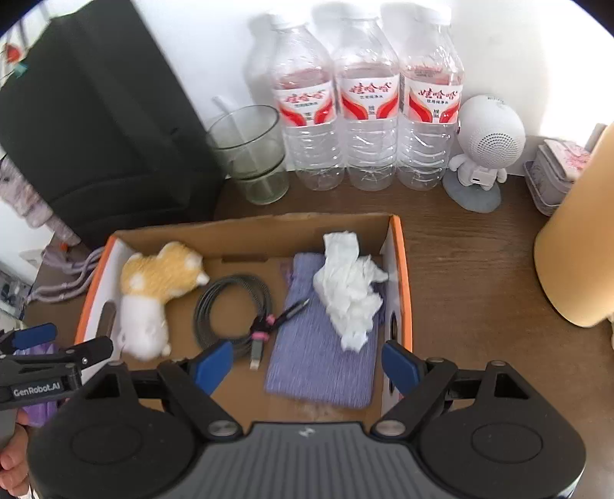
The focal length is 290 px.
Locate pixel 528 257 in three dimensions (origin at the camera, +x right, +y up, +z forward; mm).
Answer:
(257, 22, 261)

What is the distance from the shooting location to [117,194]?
10.76 inches

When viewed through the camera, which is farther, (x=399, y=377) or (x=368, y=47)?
(x=368, y=47)

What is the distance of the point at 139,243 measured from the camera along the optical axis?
11.63 inches

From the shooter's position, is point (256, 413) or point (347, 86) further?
point (256, 413)

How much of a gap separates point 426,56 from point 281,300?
0.924 ft

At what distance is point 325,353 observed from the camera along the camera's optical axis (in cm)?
25.0

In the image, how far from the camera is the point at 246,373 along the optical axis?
0.855 feet

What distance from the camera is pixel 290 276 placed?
0.936 ft

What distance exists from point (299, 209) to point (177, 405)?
0.993 feet

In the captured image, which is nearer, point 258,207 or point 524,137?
point 524,137

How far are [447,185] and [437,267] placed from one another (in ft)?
0.39

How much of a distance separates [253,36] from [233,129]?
0.382 ft

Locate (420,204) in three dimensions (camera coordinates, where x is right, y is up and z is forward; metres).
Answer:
(0.134, 0.087, 0.317)

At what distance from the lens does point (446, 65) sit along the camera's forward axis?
185mm

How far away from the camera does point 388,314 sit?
0.24 m

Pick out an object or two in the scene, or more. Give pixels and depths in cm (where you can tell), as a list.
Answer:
- coiled braided cable [234,307]
- small white robot-shaped speaker [483,141]: 22.3 cm
- purple cloth [318,346]: 25.4 cm
- clear glass [250,153]
- tall yellow jug [579,245]
- crumpled white tissue [349,284]: 24.0 cm

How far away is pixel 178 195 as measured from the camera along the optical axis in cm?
27.9
